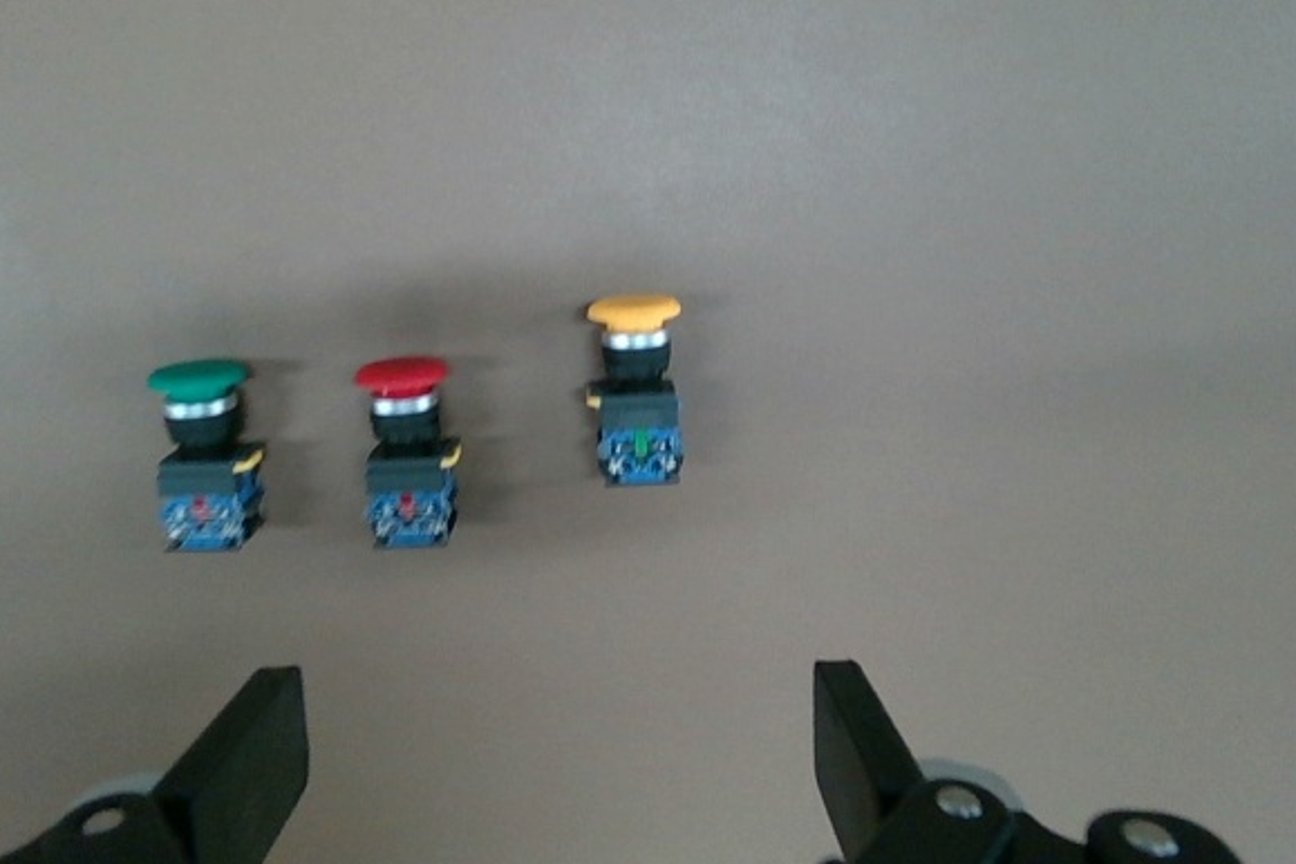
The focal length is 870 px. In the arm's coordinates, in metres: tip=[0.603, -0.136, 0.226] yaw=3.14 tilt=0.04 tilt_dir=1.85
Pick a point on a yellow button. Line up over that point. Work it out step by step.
Yellow button: at (634, 386)
Spot straight below the gripper: (581, 416)
Gap right in the picture ≈ 0.024 m
Gap up in the picture ≈ 0.017 m
Picture right, in the arm's axes = (cos(yaw), sin(yaw)) = (cos(3.14), sin(3.14)) = (-1.000, 0.002)
Picture up, in the arm's axes = (-sin(yaw), cos(yaw)) = (-0.002, -1.000)
Move = gap right × picture right + gap up × picture up = 0.024 × (-1.000, 0.002) + 0.017 × (-0.002, -1.000) = (-0.024, -0.017) m
New position = tip + move = (0.603, -0.136) + (-0.024, -0.017) = (0.579, -0.153) m
Length of the move = √((-0.024)² + (-0.017)²) = 0.029 m
Already lined up (within 0.02 m)? 0.029 ≥ 0.02, so no
